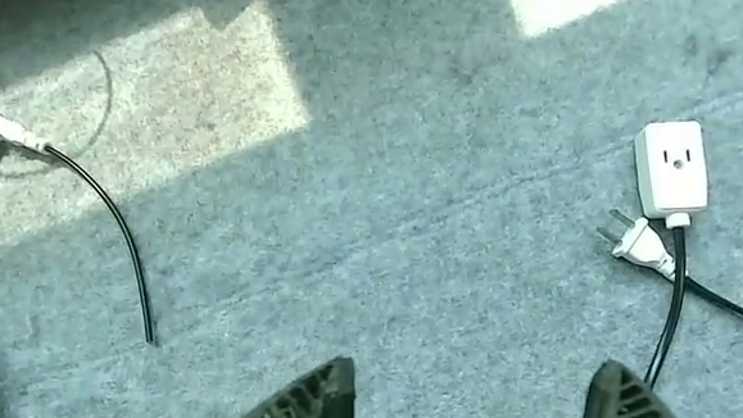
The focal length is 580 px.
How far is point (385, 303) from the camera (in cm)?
31.4
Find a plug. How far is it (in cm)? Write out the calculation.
Location: (669, 148)
Edges: (666, 122), (677, 226)
Apparent size = sqrt((677 - 666)**2 + (226 - 122)**2) = 105 px
Physical size ~ 5.5 cm
Depth = focal length * physical size / apparent size = 580 * 5.5 / 105 = 30.4 cm
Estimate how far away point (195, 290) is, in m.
0.317
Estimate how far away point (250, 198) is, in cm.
32.6
